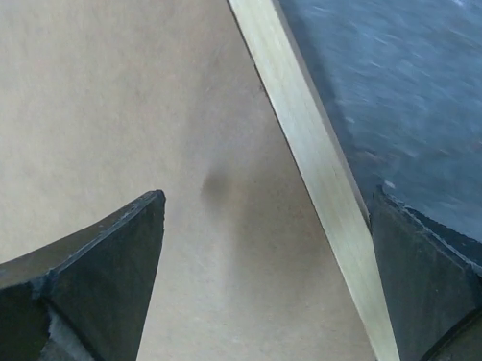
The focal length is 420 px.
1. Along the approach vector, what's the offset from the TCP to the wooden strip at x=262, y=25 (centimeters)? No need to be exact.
6 centimeters along the approach axis.
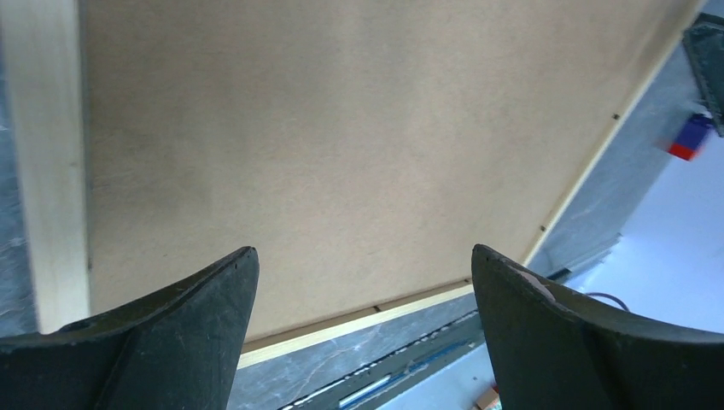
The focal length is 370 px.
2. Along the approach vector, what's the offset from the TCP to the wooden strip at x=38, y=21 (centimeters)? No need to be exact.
2 centimeters along the approach axis.
